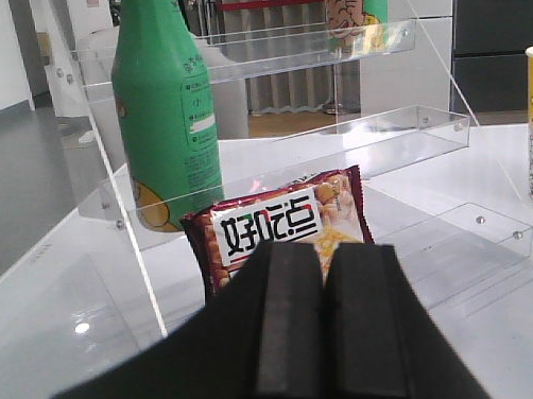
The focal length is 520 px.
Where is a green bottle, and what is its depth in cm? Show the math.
Pixel: (159, 73)
Opposite edges: (112, 85), (206, 70)
Size in pixels = √((206 − 112)² + (85 − 70)²) = 95 px
Real size ≈ 6.2 cm
Depth = focal length × real size ÷ size in pixels = 520 × 6.2 ÷ 95 = 33.9 cm
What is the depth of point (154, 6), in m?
0.337
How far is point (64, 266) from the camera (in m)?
0.545
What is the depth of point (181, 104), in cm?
35.3
